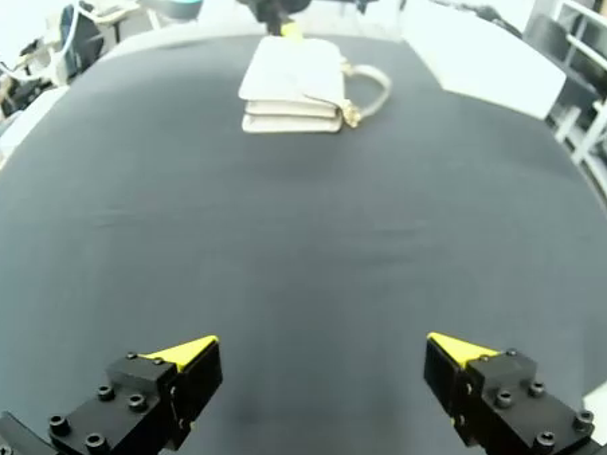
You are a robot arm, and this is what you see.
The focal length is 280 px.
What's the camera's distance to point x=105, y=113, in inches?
16.4 in.

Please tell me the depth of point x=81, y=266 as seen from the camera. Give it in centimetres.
23.9 cm.

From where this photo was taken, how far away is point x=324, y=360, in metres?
0.204 m.

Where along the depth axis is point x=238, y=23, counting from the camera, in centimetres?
72.7 cm.

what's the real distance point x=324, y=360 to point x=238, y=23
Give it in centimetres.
94.8 cm.

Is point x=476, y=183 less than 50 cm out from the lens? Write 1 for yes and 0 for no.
1

